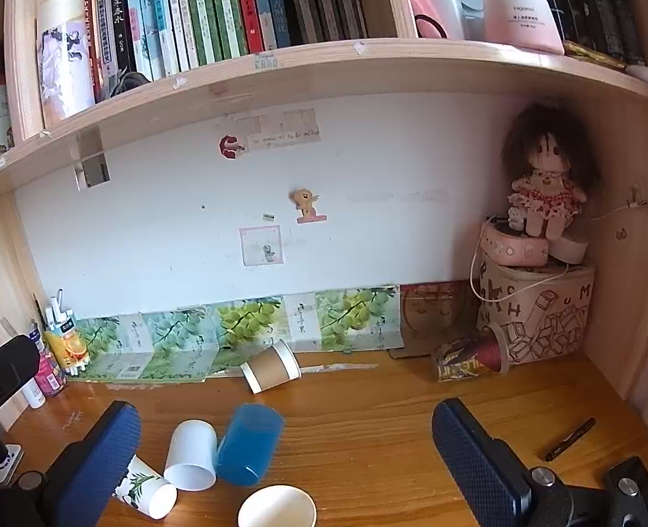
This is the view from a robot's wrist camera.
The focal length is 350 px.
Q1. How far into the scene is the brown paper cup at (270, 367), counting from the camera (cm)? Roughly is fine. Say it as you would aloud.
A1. Fifty-three centimetres.

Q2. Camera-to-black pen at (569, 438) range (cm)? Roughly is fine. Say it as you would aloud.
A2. Thirty-four centimetres.

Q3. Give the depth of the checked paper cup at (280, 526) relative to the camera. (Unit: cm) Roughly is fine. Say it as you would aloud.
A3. Twenty-nine centimetres.

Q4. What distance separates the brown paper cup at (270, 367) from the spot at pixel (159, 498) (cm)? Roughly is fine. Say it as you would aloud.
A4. Twenty-seven centimetres.

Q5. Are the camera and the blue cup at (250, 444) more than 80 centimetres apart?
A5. No.

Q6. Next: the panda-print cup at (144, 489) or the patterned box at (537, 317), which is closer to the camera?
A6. The panda-print cup.

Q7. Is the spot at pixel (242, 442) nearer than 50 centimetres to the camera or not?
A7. Yes.

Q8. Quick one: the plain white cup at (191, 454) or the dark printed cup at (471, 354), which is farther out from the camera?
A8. The dark printed cup.

